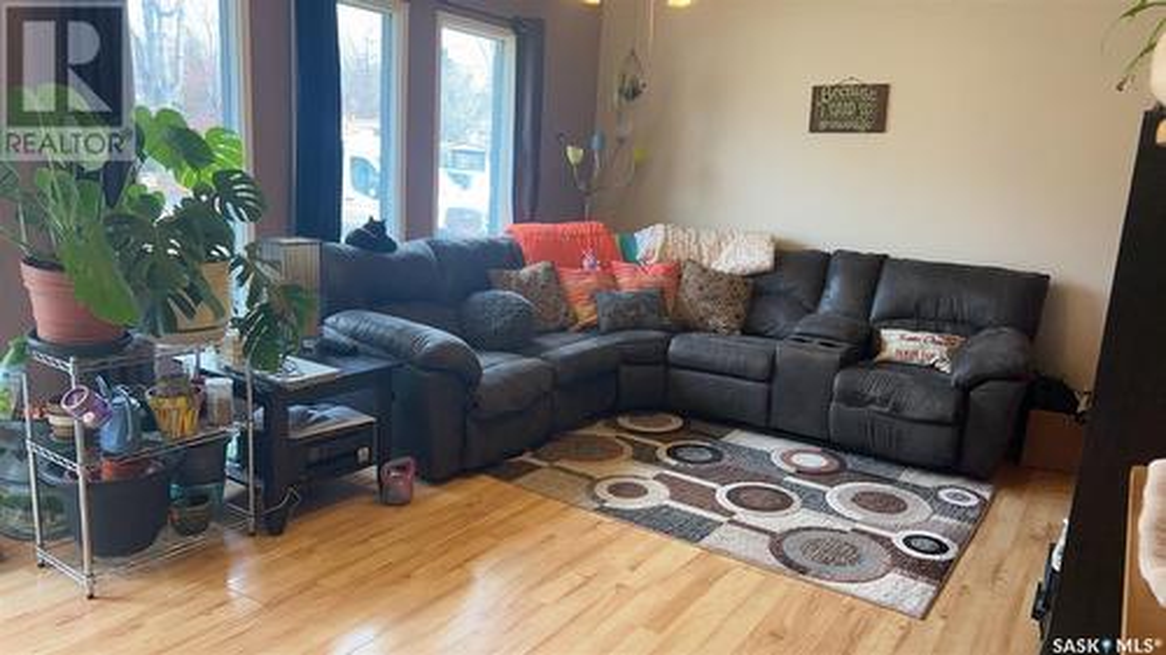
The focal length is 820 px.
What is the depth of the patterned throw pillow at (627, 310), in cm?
442.6
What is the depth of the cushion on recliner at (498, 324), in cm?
385.0
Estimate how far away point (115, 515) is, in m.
2.502
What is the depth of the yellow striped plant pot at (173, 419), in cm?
254.1
